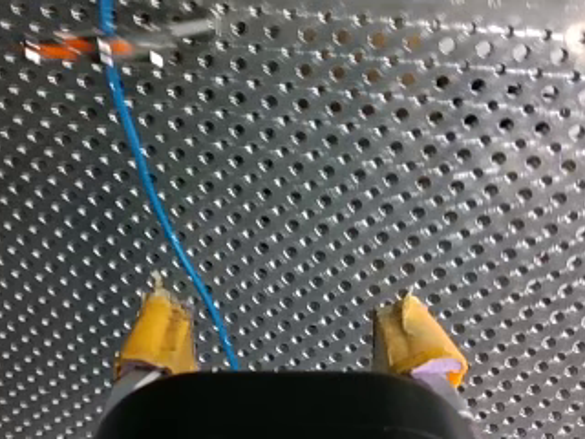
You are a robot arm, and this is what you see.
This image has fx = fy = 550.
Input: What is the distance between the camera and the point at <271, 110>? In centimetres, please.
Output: 34.4 centimetres
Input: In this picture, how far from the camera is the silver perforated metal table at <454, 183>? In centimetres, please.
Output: 35.0 centimetres
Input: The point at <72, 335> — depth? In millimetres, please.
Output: 435 millimetres
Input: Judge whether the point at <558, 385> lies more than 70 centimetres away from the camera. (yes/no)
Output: no
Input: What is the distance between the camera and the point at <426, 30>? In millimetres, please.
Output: 315 millimetres
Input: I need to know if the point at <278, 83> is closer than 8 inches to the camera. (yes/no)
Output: no
